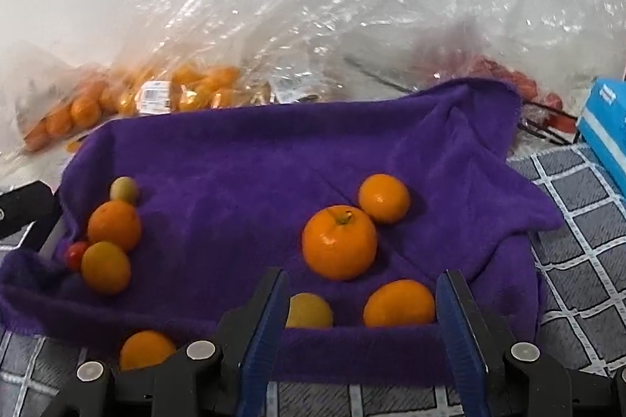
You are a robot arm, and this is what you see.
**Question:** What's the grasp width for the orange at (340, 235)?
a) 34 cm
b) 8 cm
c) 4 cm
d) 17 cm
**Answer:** c

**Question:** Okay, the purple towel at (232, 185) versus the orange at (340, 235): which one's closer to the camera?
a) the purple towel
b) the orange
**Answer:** b

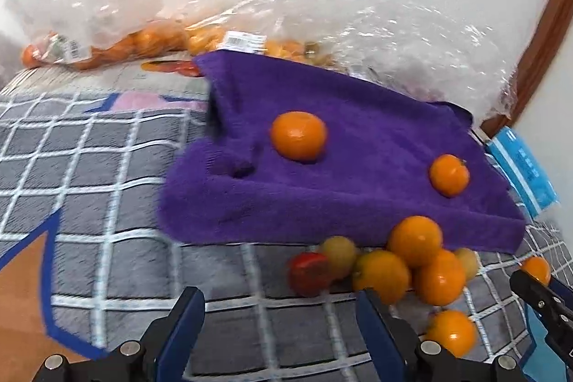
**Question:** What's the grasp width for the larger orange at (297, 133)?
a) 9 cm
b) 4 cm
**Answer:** b

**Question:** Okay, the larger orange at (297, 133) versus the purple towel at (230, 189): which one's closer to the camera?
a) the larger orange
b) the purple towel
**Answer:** b

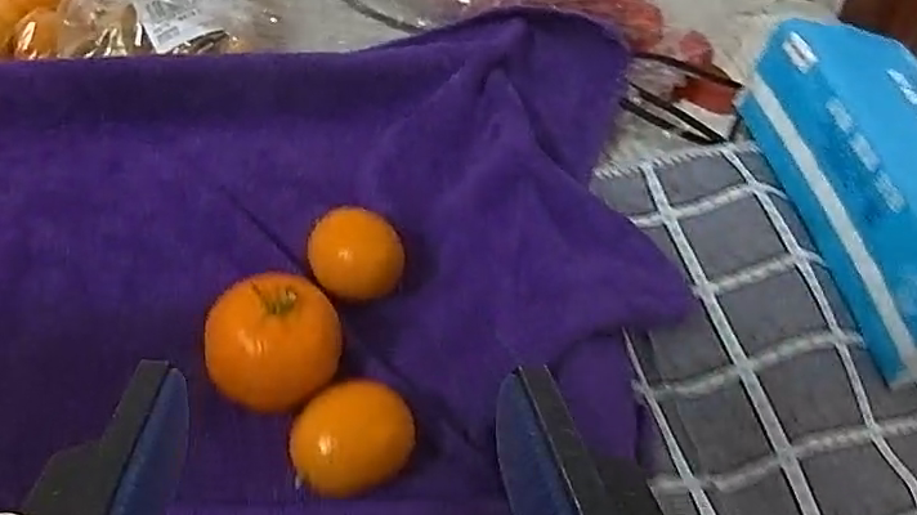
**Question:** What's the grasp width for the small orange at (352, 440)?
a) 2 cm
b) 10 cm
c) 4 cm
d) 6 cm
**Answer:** c

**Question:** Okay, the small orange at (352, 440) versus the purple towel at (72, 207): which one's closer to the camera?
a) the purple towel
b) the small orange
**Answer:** b

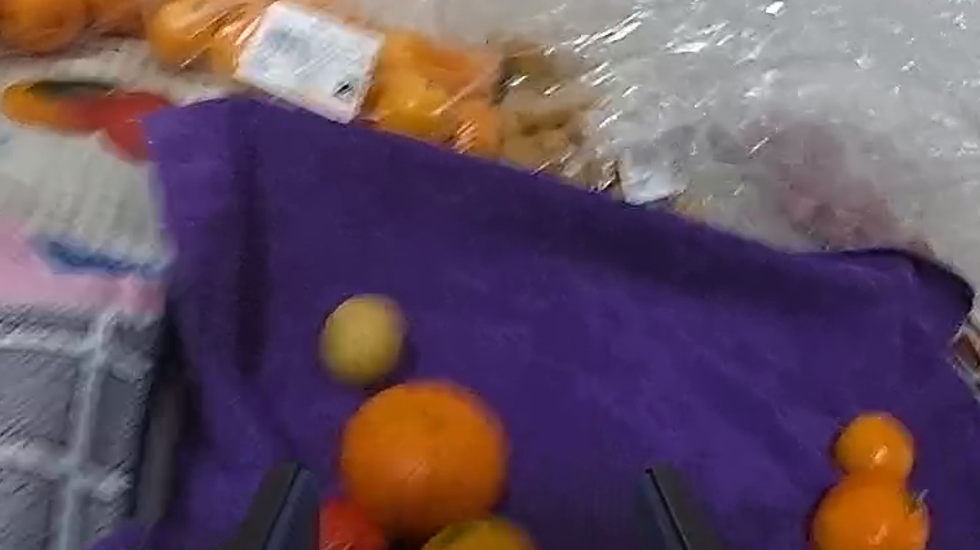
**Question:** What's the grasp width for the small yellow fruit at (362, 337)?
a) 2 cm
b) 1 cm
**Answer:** a

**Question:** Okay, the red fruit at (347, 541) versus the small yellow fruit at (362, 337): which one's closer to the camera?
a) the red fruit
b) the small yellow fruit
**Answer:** a

